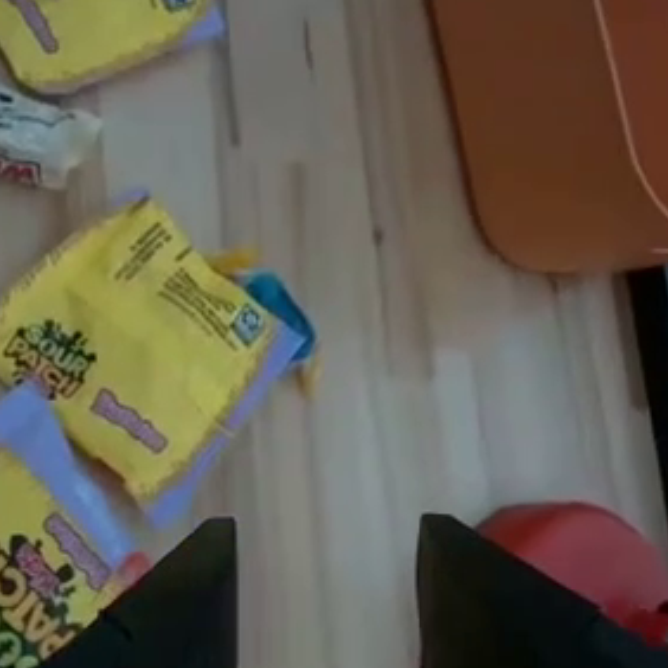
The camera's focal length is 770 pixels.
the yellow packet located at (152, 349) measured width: 76 mm
